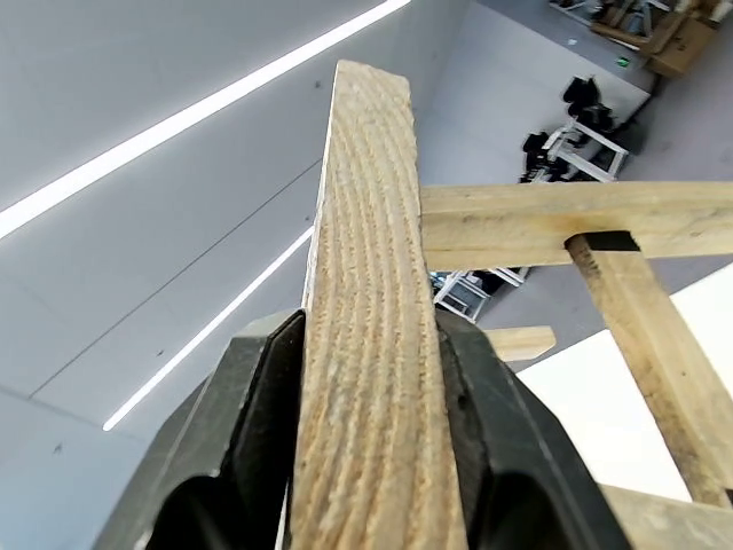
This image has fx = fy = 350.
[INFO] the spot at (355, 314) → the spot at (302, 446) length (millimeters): 31
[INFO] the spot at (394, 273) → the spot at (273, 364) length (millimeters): 40
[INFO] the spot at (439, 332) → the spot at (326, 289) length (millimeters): 30
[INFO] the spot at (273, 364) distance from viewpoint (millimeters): 74
